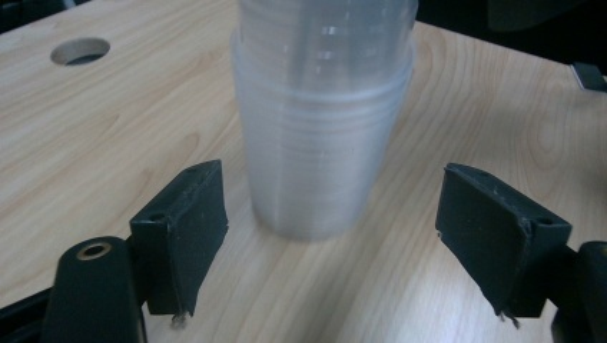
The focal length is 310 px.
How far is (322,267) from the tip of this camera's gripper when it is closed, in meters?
0.067

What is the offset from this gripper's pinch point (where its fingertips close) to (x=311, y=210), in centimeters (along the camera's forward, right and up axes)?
(3.2, -0.6, -1.1)

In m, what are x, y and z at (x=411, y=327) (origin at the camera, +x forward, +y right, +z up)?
(0.147, 0.051, -0.075)

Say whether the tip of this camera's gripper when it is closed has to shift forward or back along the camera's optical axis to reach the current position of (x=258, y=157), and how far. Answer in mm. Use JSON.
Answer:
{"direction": "forward", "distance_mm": 22}

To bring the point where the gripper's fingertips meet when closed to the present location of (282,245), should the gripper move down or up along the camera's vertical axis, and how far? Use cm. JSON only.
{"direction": "down", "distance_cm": 3.3}

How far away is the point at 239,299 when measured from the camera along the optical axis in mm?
153

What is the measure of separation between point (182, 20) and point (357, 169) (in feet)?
0.982

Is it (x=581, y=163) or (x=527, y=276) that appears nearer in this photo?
(x=527, y=276)

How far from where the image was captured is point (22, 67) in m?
0.267

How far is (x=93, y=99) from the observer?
0.803 ft

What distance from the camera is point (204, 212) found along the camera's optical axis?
82 mm

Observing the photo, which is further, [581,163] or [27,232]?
[581,163]

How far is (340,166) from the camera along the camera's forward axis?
12.3 centimetres

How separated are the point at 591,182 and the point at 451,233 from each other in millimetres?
190

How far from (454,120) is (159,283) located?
0.242m

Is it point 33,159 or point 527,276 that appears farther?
point 33,159

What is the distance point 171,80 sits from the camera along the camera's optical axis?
0.866ft

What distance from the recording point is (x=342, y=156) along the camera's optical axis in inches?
4.66

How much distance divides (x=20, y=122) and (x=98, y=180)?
9.3 cm

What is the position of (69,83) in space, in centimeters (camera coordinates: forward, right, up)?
(25.6, -19.4, 7.3)

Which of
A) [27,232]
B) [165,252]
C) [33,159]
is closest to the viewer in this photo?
[165,252]

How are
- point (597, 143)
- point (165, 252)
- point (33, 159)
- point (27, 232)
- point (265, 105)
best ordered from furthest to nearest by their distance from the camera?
point (597, 143)
point (33, 159)
point (27, 232)
point (265, 105)
point (165, 252)

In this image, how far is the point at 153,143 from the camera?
0.712 feet

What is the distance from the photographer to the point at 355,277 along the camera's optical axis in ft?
0.531

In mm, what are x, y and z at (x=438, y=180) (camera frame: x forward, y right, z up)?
(206, 90, -6)

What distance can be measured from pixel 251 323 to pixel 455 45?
0.327m

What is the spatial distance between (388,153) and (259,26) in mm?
149
